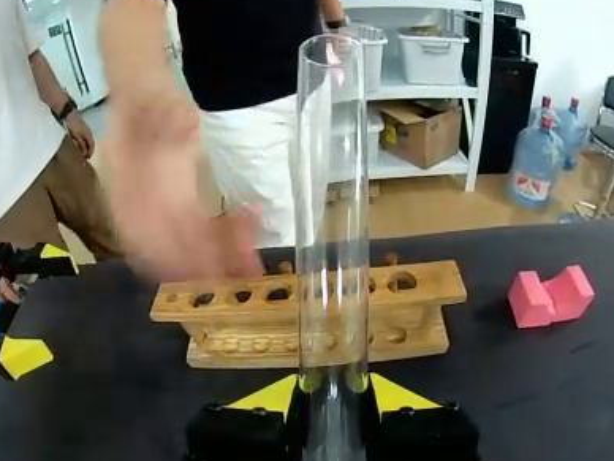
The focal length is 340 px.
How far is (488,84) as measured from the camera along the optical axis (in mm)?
1242

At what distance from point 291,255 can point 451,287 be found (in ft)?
0.67

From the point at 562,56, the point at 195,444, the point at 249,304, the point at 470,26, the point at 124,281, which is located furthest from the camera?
the point at 562,56

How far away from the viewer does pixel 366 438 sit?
0.279 ft

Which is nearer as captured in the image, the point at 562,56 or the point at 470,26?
the point at 470,26

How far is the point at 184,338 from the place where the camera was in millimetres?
317

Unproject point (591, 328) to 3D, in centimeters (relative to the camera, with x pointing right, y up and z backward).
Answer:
(29.0, -9.6, -24.1)

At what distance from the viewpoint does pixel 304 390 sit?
0.09 metres

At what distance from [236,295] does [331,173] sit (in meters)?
0.18

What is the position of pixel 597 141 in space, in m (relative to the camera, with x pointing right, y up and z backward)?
(1.147, 0.395, -0.936)

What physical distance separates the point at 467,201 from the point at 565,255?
1363 millimetres

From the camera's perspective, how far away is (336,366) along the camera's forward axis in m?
0.09

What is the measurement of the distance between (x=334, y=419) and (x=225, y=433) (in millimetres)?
37

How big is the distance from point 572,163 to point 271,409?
2.38 m

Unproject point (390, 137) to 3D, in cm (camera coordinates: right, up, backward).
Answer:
(41.2, 48.1, -162.2)

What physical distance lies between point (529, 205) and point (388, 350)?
162.1cm

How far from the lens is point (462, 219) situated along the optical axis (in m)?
1.49

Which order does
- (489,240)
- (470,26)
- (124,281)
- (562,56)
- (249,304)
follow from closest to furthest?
(249,304), (489,240), (124,281), (470,26), (562,56)

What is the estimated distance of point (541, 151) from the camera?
1.26m

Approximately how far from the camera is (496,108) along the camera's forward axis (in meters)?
1.45

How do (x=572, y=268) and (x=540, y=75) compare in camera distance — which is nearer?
(x=572, y=268)

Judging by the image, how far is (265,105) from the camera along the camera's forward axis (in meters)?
0.67

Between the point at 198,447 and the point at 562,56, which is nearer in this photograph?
the point at 198,447
